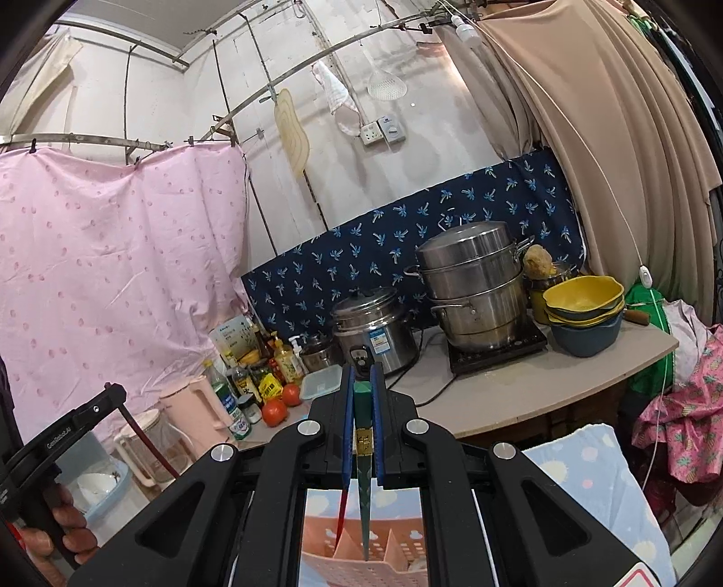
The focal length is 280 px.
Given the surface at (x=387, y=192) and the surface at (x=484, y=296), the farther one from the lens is the surface at (x=387, y=192).
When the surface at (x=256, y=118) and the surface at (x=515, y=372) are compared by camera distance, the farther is the surface at (x=256, y=118).
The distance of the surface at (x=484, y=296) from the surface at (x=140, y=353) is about 40 inches.
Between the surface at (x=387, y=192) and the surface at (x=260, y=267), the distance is 26 inches.
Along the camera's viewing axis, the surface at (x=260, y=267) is 47 inches out.
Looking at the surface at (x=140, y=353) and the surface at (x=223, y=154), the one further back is the surface at (x=223, y=154).
